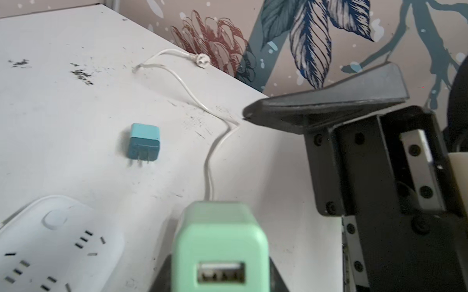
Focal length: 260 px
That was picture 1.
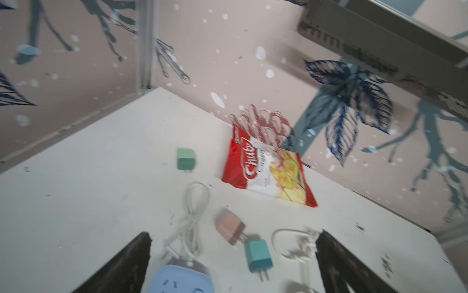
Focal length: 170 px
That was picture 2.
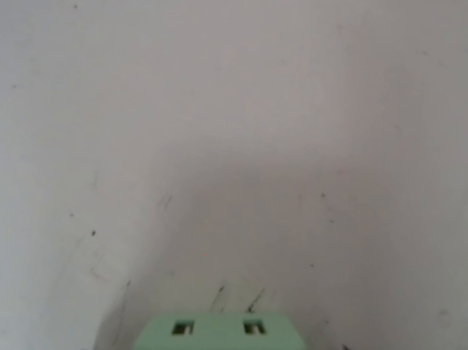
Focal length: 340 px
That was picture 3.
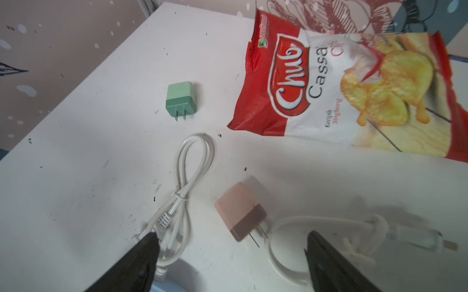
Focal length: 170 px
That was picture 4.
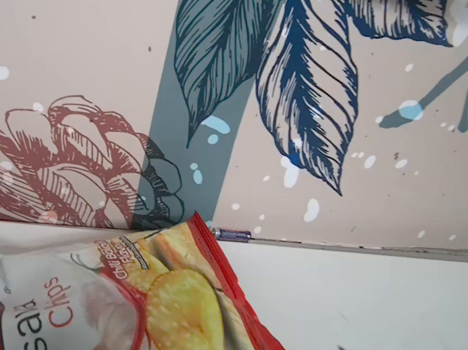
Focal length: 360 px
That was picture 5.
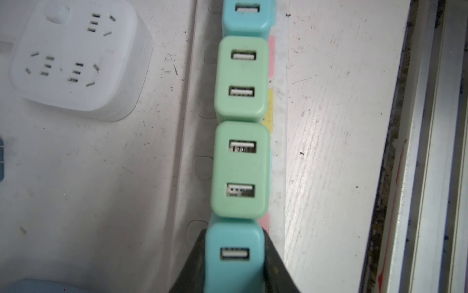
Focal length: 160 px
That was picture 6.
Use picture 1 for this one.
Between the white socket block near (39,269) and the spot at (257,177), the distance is 29.4 centimetres.
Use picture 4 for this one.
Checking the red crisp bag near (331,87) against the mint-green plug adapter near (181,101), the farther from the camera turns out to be the mint-green plug adapter.
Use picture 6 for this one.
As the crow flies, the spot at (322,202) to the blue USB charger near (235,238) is 10.9 centimetres.
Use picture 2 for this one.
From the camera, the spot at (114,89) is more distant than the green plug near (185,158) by 11.4 centimetres.
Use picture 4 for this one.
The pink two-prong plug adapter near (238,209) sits 18.1 centimetres from the camera.
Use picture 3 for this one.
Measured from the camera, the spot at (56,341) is 9.5 centimetres away.
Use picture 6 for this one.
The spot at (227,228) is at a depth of 6.8 centimetres.
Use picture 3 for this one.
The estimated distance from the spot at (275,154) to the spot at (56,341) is 8.2 centimetres.
